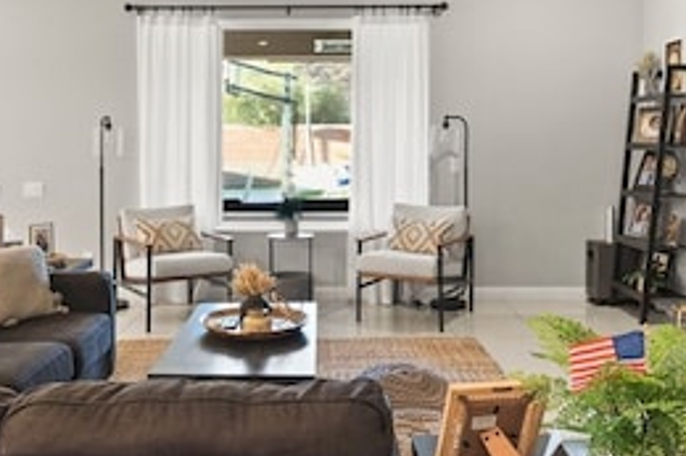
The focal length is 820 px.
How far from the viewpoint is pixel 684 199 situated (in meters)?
5.89

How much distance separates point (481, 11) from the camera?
21.2 feet

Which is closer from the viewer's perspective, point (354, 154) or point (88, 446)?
point (88, 446)

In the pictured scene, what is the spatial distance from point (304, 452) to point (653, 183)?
5.20 meters

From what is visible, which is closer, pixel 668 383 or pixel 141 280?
pixel 668 383

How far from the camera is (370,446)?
1.43m

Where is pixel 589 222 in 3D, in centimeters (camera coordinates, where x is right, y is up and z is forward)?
(196, 6, 669)

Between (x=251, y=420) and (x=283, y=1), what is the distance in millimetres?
5411

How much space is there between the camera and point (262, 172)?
6785 mm

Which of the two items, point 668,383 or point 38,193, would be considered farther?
point 38,193

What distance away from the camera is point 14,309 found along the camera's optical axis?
371 centimetres

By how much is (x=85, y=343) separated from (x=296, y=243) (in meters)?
3.18

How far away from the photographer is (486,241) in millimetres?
6661

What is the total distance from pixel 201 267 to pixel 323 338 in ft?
3.37

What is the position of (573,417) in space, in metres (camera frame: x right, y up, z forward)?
(0.41, -0.33, 1.53)

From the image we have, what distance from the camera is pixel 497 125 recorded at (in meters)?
6.58

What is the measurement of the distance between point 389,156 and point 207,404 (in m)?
5.10

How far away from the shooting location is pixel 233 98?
667cm

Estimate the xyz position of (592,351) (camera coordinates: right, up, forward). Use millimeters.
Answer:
(468, -228, 1608)

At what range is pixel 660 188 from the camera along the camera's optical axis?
585 cm

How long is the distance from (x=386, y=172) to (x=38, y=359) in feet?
12.2
